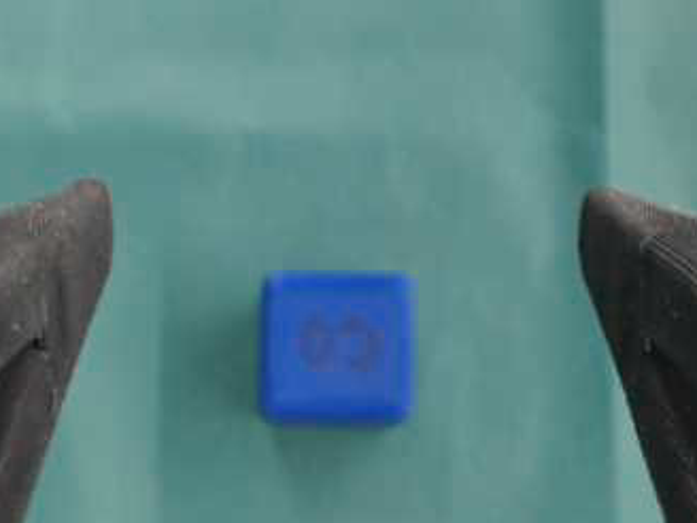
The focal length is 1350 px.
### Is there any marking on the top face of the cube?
yes, a faint, dark, blurry marking

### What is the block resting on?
a creased teal-green surface

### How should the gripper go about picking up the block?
center over it, then close on opposite sides

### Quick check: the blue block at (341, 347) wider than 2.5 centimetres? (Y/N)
Y

